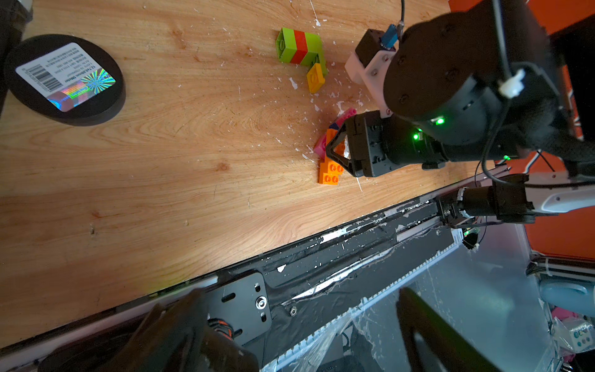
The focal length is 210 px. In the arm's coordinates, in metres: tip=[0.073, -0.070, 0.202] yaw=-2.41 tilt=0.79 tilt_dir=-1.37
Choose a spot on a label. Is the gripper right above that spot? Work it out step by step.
Label: at (67, 76)
Spot straight below the gripper: (232, 250)
Offset right in the image ~ -0.165 m
Offset up in the image ~ 0.162 m
Image right, in the arm's axes = (cos(yaw), sin(yaw)) = (cos(-2.41), sin(-2.41)) = (-0.744, -0.668)
Image up, in the arm's axes = (-sin(yaw), cos(yaw)) = (0.668, -0.744)
Move = offset right * image right + offset up * image up = -0.165 * (-0.744, -0.668) + 0.162 * (0.668, -0.744) = (0.231, -0.010) m
New position = tip + move = (0.073, -0.070) + (0.231, -0.010) = (0.304, -0.080) m
Length of the move = sqrt(0.231**2 + (-0.010)**2) = 0.231 m
Lined up (within 0.02 m)? 0.231 >= 0.02, so no
